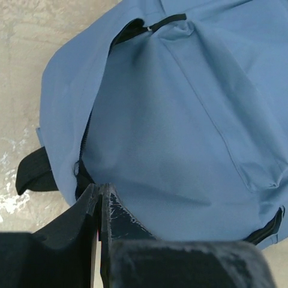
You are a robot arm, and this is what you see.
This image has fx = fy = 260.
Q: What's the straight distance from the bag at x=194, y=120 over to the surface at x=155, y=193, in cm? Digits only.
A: 10.3
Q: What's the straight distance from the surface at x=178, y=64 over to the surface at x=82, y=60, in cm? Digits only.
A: 13.5
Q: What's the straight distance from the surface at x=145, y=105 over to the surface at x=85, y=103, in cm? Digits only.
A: 10.8
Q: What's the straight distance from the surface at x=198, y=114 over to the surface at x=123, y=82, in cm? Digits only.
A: 9.8
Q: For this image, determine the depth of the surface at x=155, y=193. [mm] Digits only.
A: 233
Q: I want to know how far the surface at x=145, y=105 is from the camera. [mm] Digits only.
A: 286
